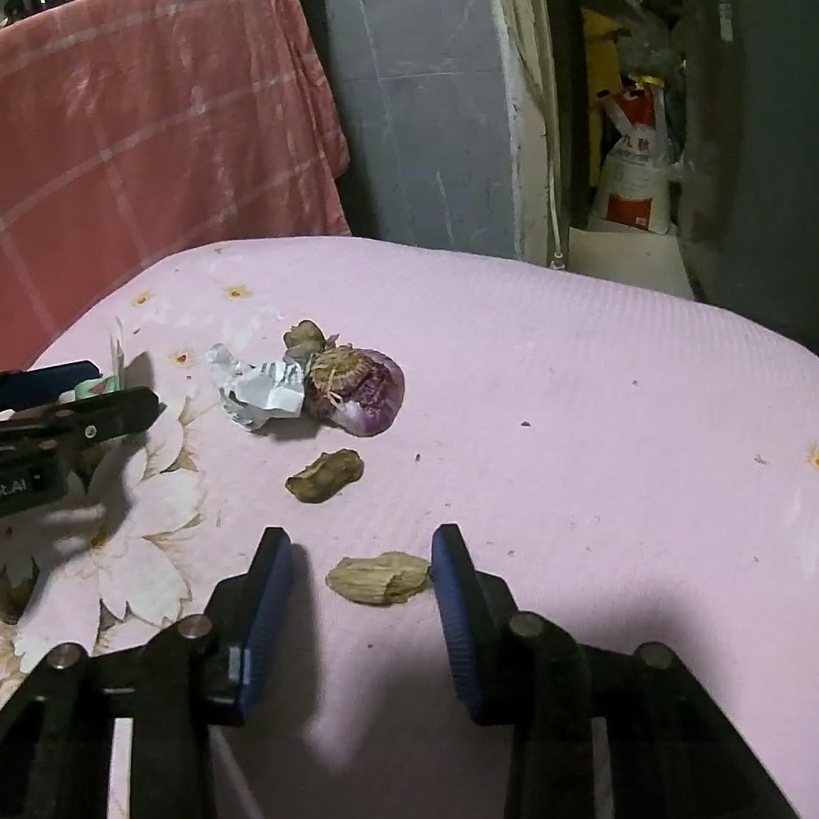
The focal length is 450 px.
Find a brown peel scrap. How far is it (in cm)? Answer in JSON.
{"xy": [380, 580], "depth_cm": 11.0}
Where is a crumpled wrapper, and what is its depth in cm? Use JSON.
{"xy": [260, 390], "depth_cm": 15.1}
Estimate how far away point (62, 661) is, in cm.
5.9
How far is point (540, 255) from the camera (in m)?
0.551
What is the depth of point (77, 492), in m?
0.161
